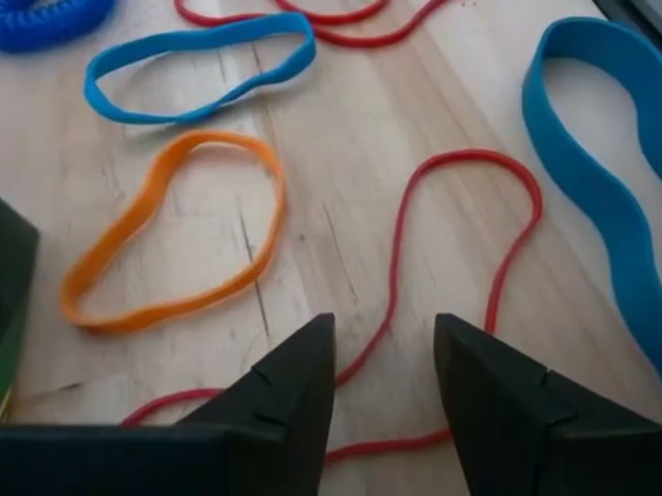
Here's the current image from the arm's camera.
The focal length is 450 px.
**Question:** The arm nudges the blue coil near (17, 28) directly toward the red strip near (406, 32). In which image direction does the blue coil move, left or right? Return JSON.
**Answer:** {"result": "right"}

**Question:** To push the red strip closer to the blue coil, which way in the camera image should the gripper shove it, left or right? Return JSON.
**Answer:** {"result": "left"}

